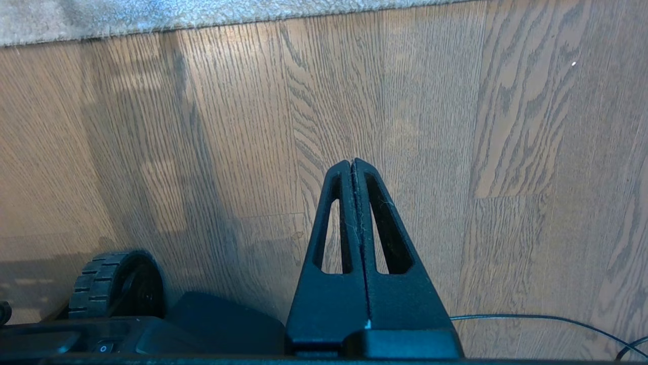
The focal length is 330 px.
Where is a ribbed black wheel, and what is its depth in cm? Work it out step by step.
Position in the image: (118, 287)
Opposite edges: (74, 285), (162, 283)
Apparent span = √((162 - 74)² + (285 - 283)²) = 88 px
Real span ≈ 12.4 cm
Depth = focal length · real span / apparent span = 330 · 12.4 / 88 = 46.5 cm
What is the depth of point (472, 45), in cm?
40.2
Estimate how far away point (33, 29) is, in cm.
38.6
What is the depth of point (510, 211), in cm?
49.2
